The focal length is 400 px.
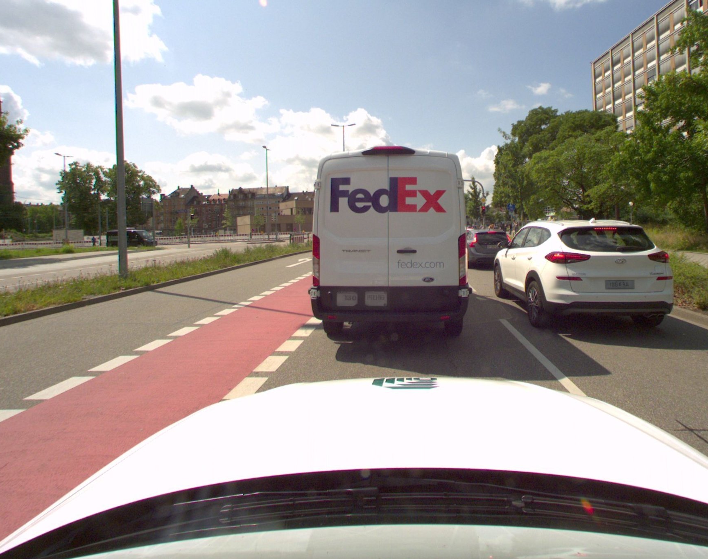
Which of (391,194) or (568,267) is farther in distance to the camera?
(568,267)

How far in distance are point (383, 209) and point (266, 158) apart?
5221cm

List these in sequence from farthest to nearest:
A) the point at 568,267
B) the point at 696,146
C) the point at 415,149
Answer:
1. the point at 696,146
2. the point at 568,267
3. the point at 415,149

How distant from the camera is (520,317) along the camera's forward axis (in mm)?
6639

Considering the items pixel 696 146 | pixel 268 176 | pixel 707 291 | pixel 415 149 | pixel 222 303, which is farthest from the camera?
pixel 268 176

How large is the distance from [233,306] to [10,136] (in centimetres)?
2740

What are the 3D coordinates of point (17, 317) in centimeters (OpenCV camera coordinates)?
(-559, 56, 755)

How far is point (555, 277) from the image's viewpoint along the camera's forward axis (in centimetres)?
534

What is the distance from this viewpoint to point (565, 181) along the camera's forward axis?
31.7 metres

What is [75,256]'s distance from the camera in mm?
26550

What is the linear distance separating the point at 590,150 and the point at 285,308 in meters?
27.2

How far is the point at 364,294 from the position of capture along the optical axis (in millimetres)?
4944

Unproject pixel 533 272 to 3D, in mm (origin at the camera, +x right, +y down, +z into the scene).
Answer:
(2696, -93, 5679)

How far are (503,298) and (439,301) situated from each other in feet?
13.9

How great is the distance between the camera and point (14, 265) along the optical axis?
2220 centimetres

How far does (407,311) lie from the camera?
4.84 meters

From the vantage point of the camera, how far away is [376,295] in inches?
195

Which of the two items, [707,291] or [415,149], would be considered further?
[707,291]

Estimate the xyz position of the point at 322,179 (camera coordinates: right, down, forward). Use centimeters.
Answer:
(-37, -126, 501)

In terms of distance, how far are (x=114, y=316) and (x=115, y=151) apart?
5669mm

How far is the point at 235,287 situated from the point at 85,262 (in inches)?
712

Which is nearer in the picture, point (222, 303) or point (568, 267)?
point (568, 267)

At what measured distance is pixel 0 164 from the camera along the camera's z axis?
26.2m
